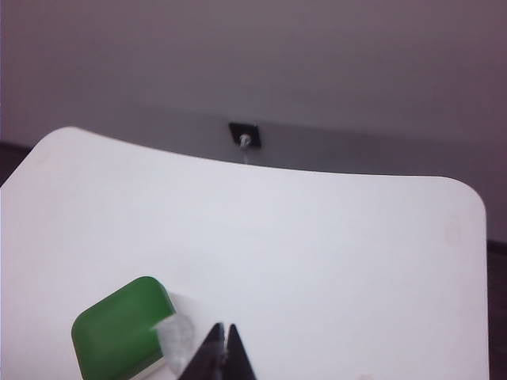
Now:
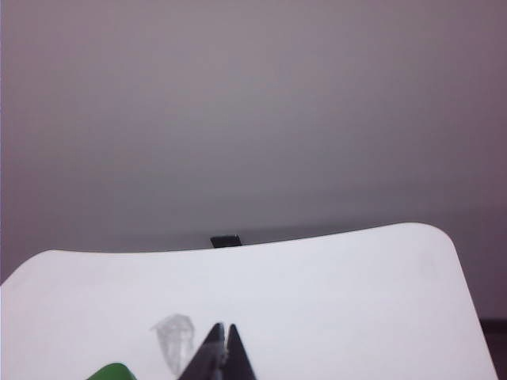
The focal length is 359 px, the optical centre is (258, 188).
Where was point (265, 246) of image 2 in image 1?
[291, 173]
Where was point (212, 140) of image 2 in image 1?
[243, 21]
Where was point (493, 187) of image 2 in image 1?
out of view
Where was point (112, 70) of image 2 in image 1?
out of view
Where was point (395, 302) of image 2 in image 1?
[412, 260]
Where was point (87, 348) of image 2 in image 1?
[114, 246]
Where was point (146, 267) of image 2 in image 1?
[169, 170]
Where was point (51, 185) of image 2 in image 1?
[59, 40]
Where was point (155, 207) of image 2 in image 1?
[172, 82]
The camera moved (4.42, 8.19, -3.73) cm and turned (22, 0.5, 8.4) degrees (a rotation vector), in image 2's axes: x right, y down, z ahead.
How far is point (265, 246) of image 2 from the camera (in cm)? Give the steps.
In image 1: (291, 173)
Lens distortion: small
With the camera's turn undone = (291, 173) rotated by (-22, -0.5, -8.4) degrees = (298, 310)
Parallax in y = 310 − 246 = 64 px
Pixels from centre = 310 − 188 = 122 px
Depth = (focal length × move down − pixels from centre × move ahead) ÷ parallax = (359 × 8.19 − 122 × (-3.73)) ÷ 64 = (2940.21 − (-455.06)) ÷ 64 = 3395.27 ÷ 64 = 53.1 cm
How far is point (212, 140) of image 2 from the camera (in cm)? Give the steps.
In image 1: (243, 21)
Lens distortion: small
With the camera's turn undone = (243, 21) rotated by (-22, -0.5, -8.4) degrees = (229, 173)
Parallax in y = 173 − 140 = 33 px
Pixels from centre = 173 − 188 = -15 px
Depth = (focal length × move down − pixels from centre × move ahead) ÷ parallax = (359 × 8.19 − (-15) × (-3.73)) ÷ 33 = (2940.21 − 55.95) ÷ 33 = 2884.26 ÷ 33 = 87.4 cm
